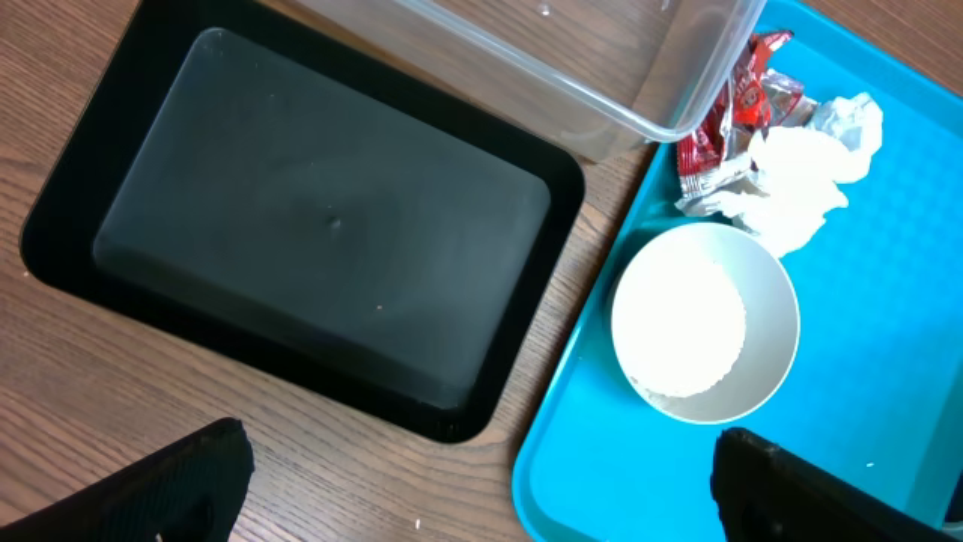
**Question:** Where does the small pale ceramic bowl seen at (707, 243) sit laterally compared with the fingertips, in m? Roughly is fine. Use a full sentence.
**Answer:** Lining my fingers up with the small pale ceramic bowl seen at (707, 243) takes a sideways move of 0.15 m right.

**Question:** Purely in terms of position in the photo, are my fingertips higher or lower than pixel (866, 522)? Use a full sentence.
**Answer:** The fingertips are higher in the photo.

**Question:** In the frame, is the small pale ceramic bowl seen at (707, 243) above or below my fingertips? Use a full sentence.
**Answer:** The small pale ceramic bowl seen at (707, 243) appears above the fingertips in the frame.

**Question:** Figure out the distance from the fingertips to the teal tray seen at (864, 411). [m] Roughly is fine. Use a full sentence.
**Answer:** The teal tray seen at (864, 411) sits 0.39 m from the gripper's fingertips.

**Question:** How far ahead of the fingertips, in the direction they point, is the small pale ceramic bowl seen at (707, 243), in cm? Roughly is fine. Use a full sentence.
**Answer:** The forward distance from the fingertips along the approach axis to the small pale ceramic bowl seen at (707, 243) is 22 cm.

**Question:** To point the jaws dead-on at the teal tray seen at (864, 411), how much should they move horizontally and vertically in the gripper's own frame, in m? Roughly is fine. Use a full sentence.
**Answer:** It's 0.28 m right and 0.17 m down in the gripper's frame.

